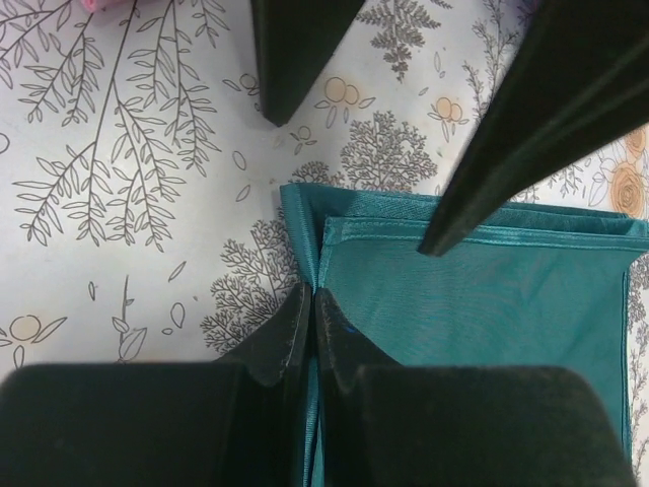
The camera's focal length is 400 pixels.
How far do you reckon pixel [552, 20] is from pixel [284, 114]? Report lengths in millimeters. 100 millimeters
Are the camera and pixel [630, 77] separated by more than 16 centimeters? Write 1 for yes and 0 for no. 0
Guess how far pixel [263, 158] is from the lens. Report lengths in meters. 0.15 meters
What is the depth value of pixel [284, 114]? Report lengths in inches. 6 inches
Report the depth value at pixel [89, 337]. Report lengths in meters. 0.13 meters
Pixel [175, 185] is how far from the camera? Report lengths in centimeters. 14 centimeters
